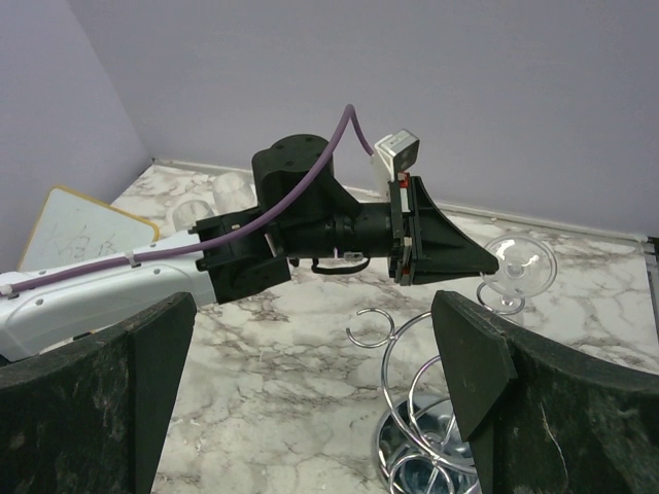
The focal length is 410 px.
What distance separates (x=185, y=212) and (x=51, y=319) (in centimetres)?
53.8

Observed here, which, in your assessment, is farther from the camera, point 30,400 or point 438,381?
point 438,381

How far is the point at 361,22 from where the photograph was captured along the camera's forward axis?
2.126 ft

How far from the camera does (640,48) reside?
546 millimetres

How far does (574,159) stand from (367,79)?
384 millimetres

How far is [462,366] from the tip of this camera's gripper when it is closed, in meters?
0.057

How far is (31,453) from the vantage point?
6.7 cm

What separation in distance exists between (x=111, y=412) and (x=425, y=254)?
0.328 metres

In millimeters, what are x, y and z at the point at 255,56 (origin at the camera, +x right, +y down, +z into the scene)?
(-142, -363, 758)

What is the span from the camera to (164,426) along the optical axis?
121mm

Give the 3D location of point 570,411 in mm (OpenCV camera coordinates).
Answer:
(40, 27, 67)

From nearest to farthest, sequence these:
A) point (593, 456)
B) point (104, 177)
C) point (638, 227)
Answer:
point (593, 456), point (638, 227), point (104, 177)

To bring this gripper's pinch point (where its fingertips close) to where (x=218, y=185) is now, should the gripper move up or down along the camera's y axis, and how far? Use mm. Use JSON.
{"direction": "up", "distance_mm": 126}

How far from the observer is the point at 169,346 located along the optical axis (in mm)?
125

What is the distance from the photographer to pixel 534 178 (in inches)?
29.19

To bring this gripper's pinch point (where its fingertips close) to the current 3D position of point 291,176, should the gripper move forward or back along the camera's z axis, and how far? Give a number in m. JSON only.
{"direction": "forward", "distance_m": 0.187}

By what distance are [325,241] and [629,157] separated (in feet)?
1.901

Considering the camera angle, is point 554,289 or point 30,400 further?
point 554,289

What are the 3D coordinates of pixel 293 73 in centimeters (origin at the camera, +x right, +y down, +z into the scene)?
(-7.0, -32.9, 75.8)

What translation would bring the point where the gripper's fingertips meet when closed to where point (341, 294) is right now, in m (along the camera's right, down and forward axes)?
(0.024, 0.062, 0.564)

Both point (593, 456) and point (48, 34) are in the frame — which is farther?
point (48, 34)

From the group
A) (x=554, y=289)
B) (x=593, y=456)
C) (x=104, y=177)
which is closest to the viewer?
(x=593, y=456)

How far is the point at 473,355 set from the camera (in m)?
0.110

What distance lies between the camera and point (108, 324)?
0.358 m

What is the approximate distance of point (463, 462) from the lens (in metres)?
0.504

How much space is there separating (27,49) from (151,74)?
0.720 ft

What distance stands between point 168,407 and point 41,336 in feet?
0.948
